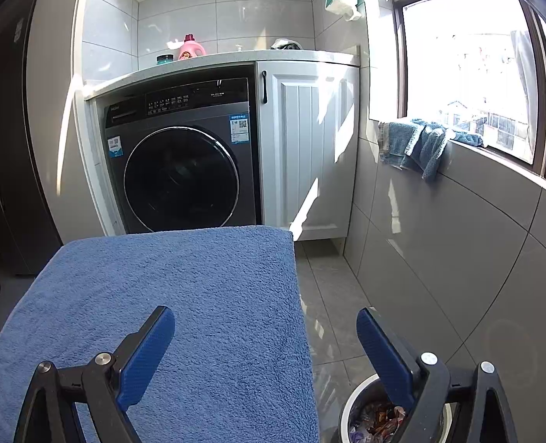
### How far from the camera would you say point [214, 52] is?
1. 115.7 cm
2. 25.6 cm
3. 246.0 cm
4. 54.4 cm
1.

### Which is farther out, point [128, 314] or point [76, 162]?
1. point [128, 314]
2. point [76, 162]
2.

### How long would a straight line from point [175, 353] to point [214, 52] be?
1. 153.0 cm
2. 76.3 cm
1.

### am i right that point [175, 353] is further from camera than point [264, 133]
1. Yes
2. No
2.

